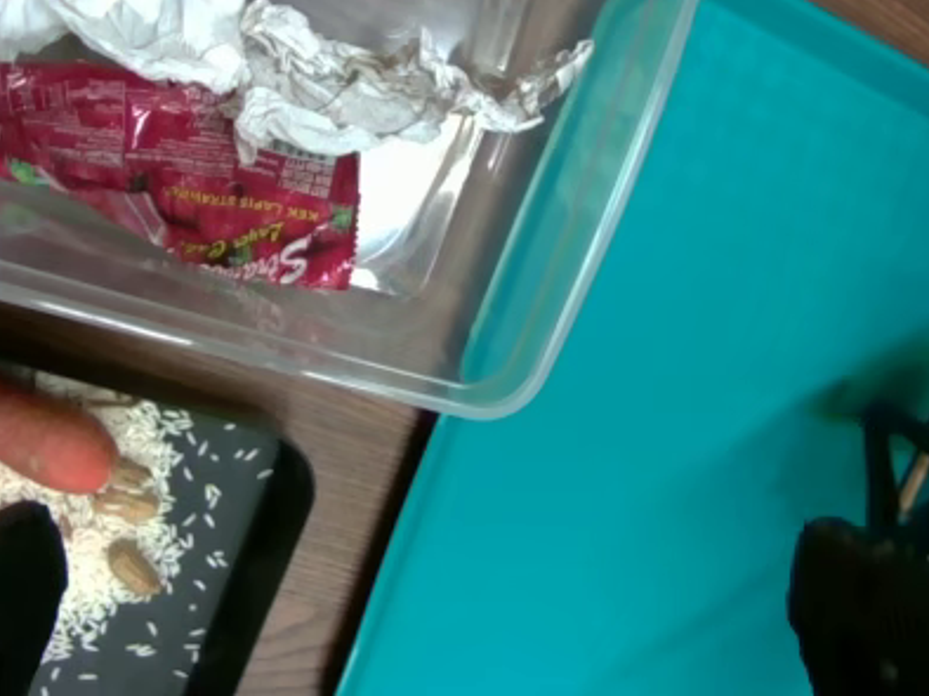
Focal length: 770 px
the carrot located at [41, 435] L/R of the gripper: Left
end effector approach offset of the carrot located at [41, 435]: 14.5 cm
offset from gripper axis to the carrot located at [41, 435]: 13.6 cm to the left, 9.7 cm down
